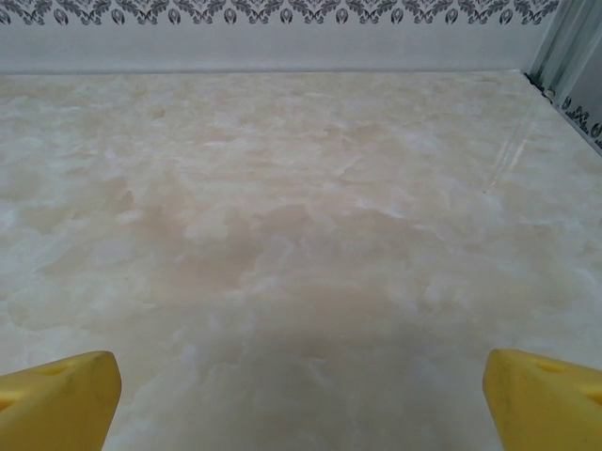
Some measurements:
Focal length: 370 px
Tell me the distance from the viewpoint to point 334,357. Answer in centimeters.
Close to 18.0 cm.
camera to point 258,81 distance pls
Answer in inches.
About 14.9 in from the camera.
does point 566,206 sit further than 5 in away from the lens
yes
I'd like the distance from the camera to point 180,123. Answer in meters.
0.323 m, roughly.
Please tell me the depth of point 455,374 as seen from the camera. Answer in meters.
0.175 m or so.
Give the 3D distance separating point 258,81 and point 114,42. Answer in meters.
I'd say 0.173 m.
